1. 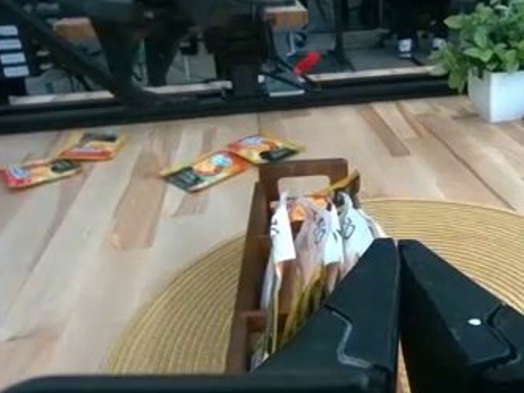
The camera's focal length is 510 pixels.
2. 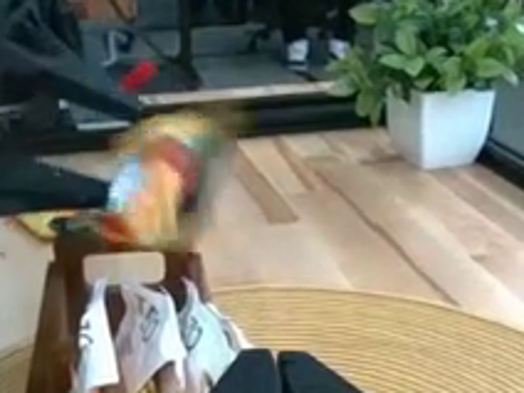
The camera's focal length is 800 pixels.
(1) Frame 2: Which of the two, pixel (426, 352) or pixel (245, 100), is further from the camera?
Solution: Pixel (245, 100) is the more distant one.
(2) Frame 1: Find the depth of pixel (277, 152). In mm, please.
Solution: The depth is 592 mm.
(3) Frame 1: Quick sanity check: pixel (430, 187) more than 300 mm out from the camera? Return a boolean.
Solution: true
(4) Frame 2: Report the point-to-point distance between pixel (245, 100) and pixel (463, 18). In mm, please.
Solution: About 238 mm, straight-line.
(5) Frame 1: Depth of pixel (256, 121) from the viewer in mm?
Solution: The camera is 717 mm from pixel (256, 121).
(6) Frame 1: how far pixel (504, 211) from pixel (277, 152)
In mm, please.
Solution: Estimated: 264 mm.
